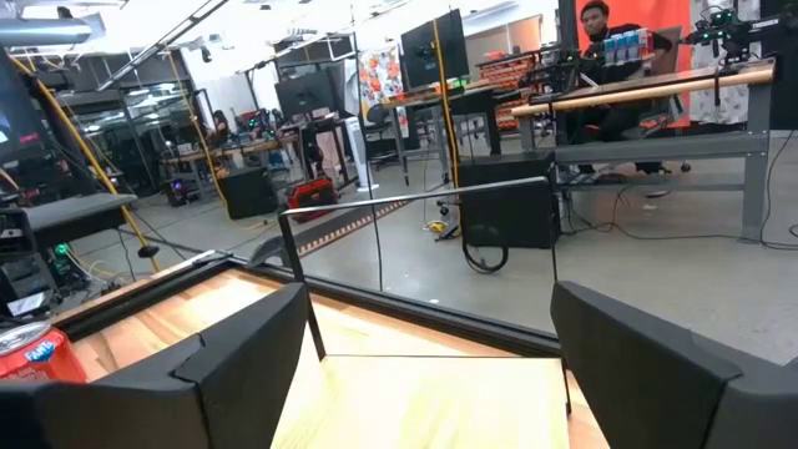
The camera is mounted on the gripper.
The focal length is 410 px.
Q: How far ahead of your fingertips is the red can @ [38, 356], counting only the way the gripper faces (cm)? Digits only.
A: 17.8
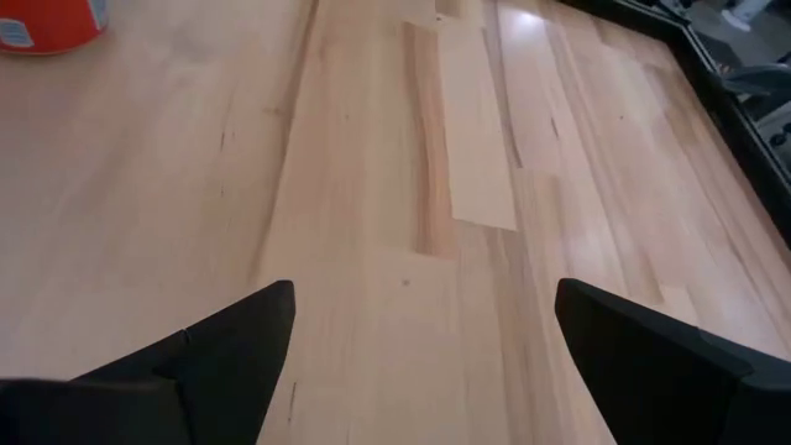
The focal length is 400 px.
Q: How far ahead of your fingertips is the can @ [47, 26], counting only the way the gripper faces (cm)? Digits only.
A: 10.0
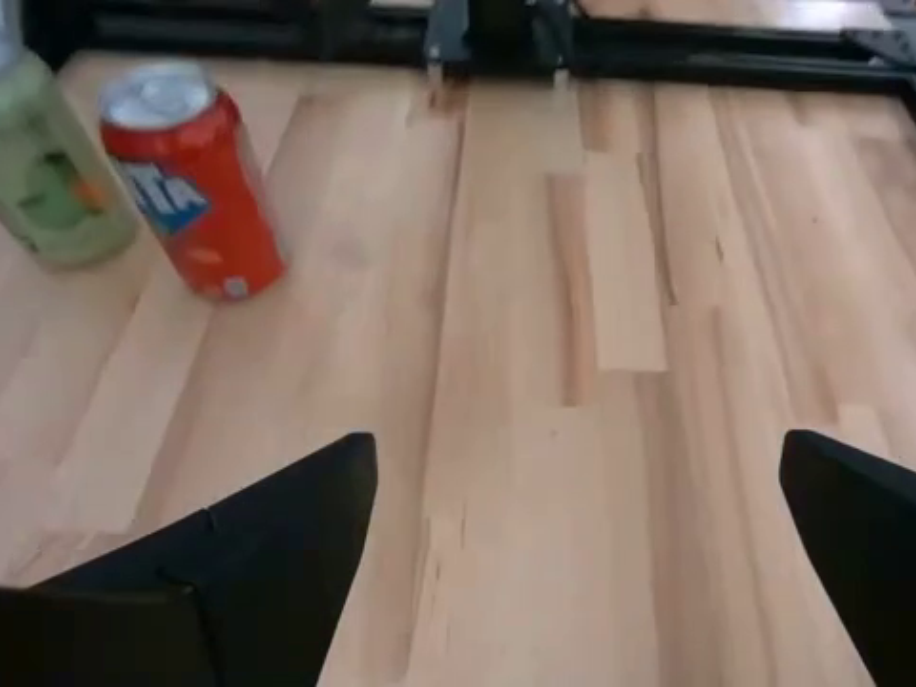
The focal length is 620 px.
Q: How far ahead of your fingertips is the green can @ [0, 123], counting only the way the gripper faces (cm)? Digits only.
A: 23.0
